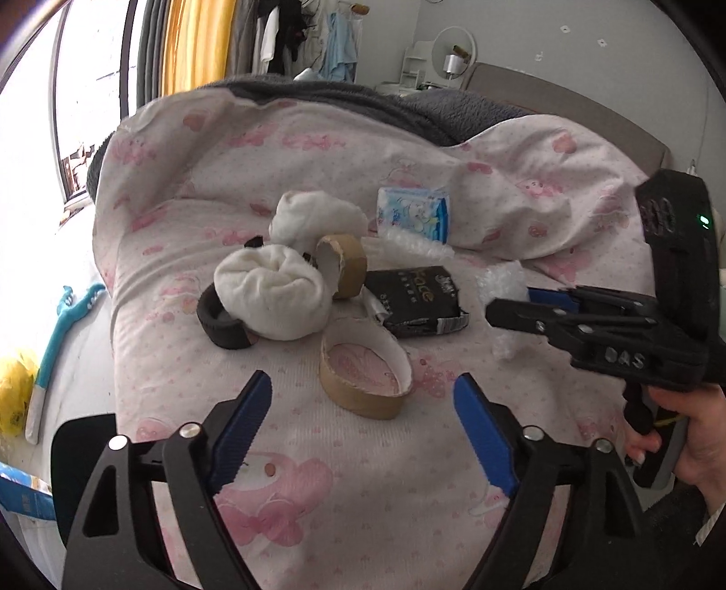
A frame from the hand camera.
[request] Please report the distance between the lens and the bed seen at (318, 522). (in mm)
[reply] 90 millimetres.
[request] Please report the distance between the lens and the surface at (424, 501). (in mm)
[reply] 102 millimetres.
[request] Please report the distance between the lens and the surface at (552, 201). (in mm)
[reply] 258 millimetres.
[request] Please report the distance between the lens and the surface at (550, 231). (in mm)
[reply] 263 millimetres.
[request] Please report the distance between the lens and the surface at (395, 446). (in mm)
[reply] 121 millimetres.
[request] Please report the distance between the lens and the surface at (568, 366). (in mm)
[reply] 185 millimetres.
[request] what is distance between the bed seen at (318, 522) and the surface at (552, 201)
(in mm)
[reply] 364 millimetres.
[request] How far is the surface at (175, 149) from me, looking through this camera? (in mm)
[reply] 245 millimetres.
